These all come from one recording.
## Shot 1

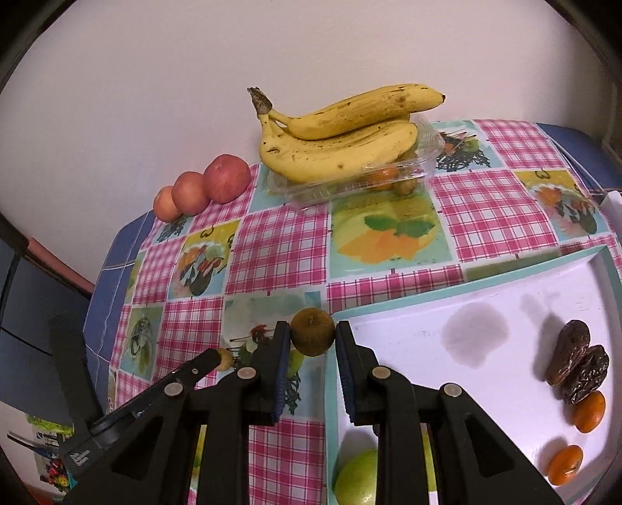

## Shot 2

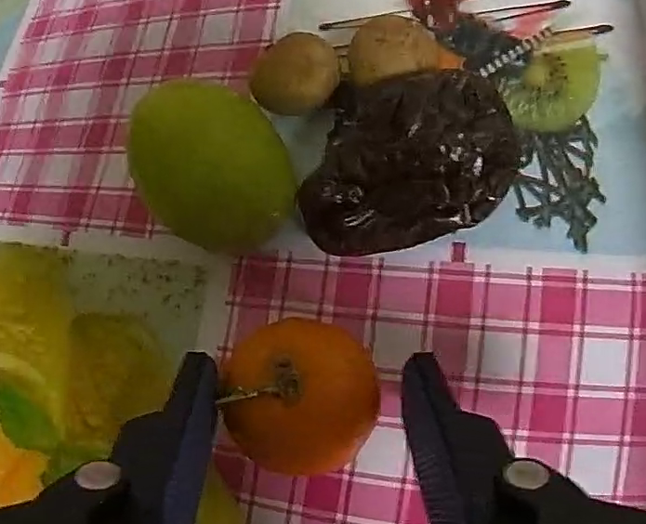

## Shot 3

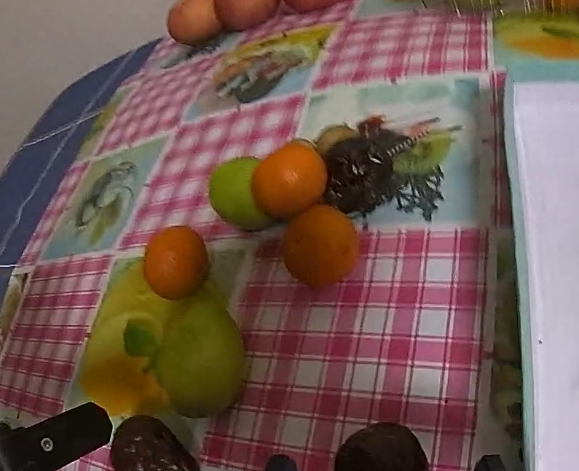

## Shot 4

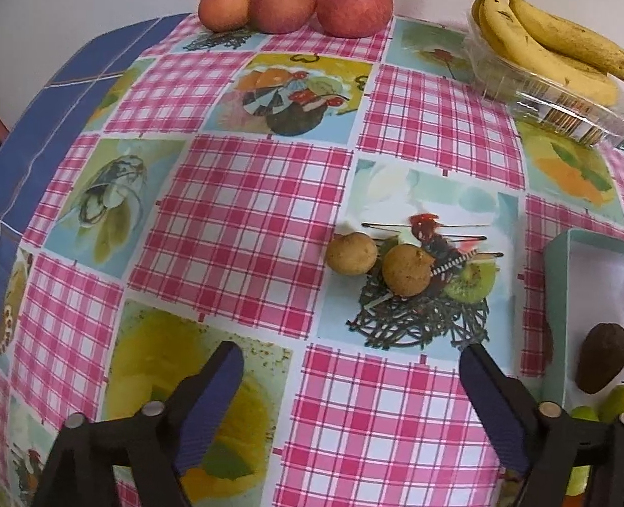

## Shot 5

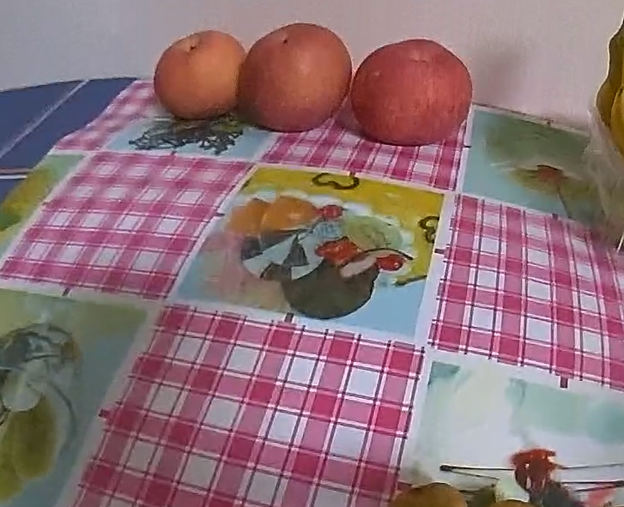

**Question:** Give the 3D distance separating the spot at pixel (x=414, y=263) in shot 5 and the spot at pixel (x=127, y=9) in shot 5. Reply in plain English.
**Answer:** It's about 37.7 cm.

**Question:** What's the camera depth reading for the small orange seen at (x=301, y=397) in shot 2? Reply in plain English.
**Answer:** I'd estimate 11.5 cm.

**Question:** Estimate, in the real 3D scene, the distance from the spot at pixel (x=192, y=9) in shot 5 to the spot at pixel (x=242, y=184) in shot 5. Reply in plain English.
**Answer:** That's roughly 22.2 cm.

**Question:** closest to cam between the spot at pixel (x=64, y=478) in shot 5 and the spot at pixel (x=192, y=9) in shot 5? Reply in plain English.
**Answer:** Pretty sure it's the spot at pixel (x=64, y=478) in shot 5.

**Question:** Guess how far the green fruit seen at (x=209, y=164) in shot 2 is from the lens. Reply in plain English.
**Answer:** Approximately 13.1 cm.

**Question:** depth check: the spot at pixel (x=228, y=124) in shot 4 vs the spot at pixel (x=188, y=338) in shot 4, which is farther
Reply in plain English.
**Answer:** That's the spot at pixel (x=228, y=124) in shot 4.

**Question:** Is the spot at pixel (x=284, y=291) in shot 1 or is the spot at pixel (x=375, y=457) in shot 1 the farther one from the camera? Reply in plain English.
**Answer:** That would be the spot at pixel (x=284, y=291) in shot 1.

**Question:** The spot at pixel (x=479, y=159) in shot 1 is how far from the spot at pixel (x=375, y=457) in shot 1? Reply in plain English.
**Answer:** Straight line: 34.0 cm.

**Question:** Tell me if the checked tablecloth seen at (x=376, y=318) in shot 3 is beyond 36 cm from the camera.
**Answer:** no

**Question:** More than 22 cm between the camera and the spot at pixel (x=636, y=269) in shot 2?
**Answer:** no

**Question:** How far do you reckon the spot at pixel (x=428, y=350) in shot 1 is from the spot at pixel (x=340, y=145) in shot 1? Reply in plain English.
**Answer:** I get 21.0 cm.

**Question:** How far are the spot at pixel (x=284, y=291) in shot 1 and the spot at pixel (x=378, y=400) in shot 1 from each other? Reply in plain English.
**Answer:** Best guess: 17.9 cm.

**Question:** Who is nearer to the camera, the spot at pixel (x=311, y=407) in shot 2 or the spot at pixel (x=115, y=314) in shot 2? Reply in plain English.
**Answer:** That's the spot at pixel (x=311, y=407) in shot 2.

